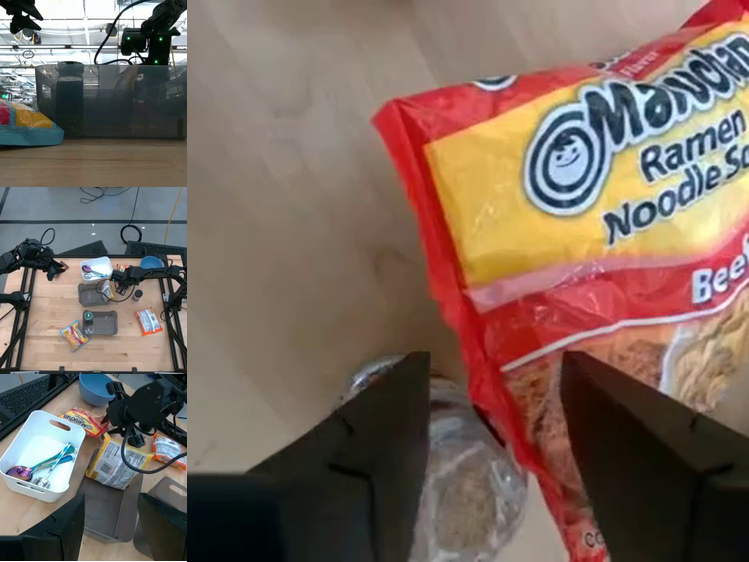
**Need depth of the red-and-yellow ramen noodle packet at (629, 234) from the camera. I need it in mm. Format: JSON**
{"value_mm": 108}

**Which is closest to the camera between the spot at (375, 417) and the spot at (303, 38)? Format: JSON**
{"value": "spot at (375, 417)"}

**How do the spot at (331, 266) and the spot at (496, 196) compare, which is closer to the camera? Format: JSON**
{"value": "spot at (496, 196)"}

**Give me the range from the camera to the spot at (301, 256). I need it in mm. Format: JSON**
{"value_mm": 144}

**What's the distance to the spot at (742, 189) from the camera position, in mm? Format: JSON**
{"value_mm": 123}

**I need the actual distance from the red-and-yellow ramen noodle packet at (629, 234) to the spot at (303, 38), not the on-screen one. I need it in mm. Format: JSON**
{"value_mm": 102}

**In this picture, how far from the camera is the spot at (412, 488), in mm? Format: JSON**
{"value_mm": 83}

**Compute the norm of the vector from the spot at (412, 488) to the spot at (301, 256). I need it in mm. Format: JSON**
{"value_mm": 84}

